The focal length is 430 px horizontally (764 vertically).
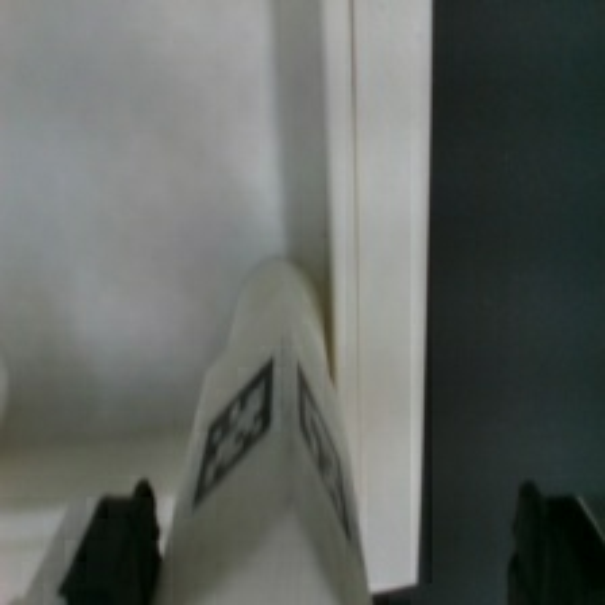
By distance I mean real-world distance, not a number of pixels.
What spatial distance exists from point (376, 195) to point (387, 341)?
0.026 meters

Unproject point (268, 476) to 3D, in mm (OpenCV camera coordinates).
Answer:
(-7, 19, 80)

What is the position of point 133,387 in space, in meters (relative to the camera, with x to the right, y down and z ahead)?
(-0.064, 0.019, 0.158)

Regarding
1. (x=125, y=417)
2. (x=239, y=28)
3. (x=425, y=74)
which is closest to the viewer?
(x=425, y=74)

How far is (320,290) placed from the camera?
0.154 metres

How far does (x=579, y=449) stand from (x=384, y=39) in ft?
0.437

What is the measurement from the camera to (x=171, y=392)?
0.523ft

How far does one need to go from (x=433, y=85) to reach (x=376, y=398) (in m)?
0.063

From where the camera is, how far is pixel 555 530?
7.5cm

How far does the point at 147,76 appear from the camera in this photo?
138 millimetres

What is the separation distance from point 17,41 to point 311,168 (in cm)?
9.6

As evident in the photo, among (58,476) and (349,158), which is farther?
(58,476)

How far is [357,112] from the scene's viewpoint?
11.8 centimetres

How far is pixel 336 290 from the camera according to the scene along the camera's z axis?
12.7 centimetres

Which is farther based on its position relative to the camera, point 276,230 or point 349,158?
point 276,230

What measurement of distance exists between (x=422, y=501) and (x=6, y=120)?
170mm

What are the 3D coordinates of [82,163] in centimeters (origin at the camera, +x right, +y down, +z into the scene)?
(-7.5, -2.5, 14.3)

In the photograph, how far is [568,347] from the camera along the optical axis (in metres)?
0.167

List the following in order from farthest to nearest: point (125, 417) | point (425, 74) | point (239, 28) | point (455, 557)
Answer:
point (455, 557) → point (125, 417) → point (239, 28) → point (425, 74)

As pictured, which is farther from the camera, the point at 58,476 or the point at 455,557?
the point at 455,557

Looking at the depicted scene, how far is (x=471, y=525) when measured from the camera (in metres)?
0.181

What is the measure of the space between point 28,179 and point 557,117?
0.594ft

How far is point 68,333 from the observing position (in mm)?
153
